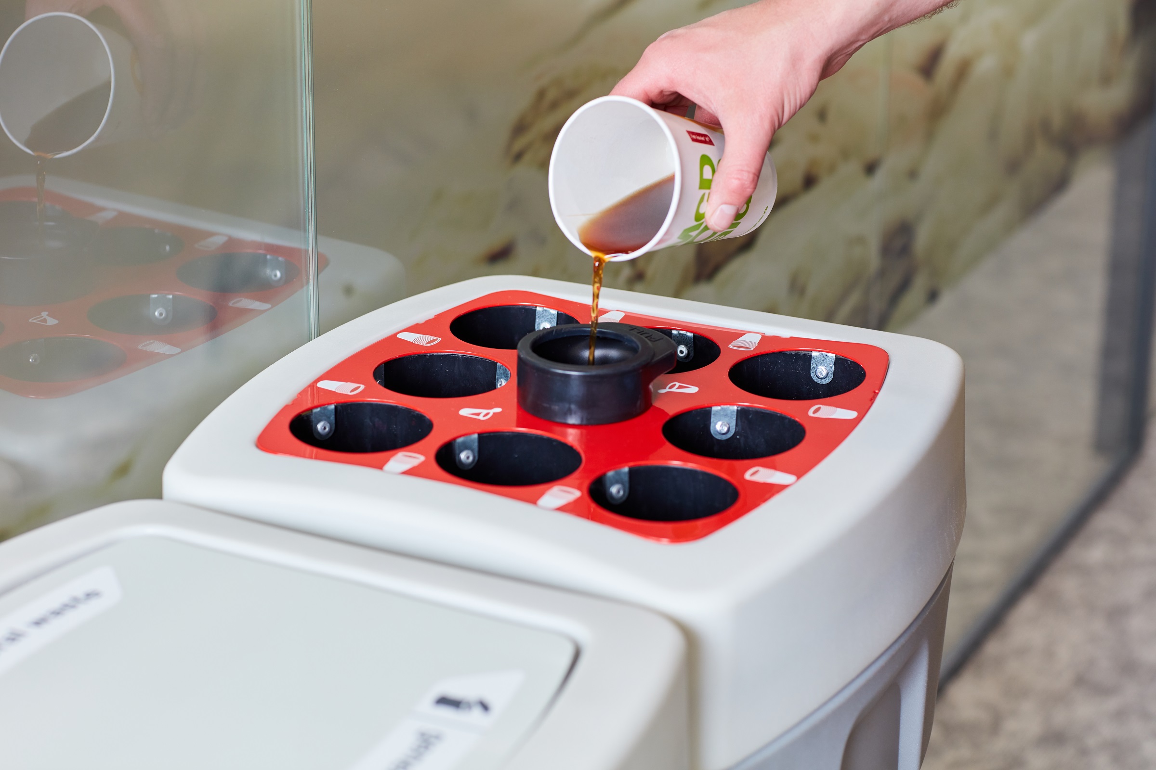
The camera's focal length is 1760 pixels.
The red top panel at (594, 439) closer than 50 cm to the lens? Write 1 for yes and 0 for no.
0

What is the depth value of the paper cup rim at (676, 175)?
88.5 cm

how far between the white paper coffee cup at (637, 163) and the paper cup rim at (676, 175)
8.4 cm

Estimate how far from the lens the black rubber funnel is.
85.1 cm

